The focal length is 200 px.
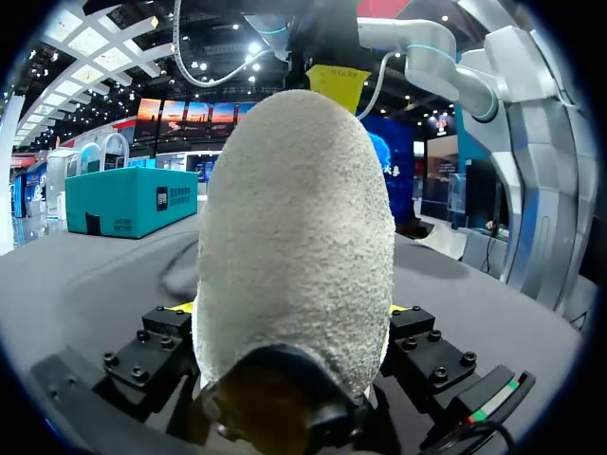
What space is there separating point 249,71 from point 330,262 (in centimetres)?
621.5

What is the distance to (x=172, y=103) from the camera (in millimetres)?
4361

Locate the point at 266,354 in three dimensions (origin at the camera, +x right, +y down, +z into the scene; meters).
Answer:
(-0.008, 0.034, 0.045)

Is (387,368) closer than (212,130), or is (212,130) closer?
(387,368)

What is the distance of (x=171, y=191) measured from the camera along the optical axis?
0.43m

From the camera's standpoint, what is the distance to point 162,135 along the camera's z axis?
178.03 inches

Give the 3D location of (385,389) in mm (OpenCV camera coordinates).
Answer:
(49, 89, 75)

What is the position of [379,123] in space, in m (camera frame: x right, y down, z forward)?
(1.105, -1.375, 2.255)

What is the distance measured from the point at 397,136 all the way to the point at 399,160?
0.35m

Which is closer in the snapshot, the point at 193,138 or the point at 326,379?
the point at 326,379

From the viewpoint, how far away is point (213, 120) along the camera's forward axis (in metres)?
4.97

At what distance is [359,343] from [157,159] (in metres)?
6.48

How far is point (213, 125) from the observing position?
501.1cm

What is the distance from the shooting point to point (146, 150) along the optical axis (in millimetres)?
4440

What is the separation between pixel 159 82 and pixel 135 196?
21.560 feet

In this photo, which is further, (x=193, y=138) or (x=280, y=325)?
(x=193, y=138)

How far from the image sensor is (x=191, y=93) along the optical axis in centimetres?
447.2

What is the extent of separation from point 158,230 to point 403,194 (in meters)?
2.93

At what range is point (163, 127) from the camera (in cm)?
446.7

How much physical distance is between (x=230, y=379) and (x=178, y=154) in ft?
20.58

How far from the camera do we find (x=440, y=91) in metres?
0.29

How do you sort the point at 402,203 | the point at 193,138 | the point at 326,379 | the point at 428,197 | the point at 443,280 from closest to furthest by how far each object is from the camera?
the point at 326,379
the point at 443,280
the point at 402,203
the point at 428,197
the point at 193,138

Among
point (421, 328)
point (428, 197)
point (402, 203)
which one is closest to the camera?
point (421, 328)
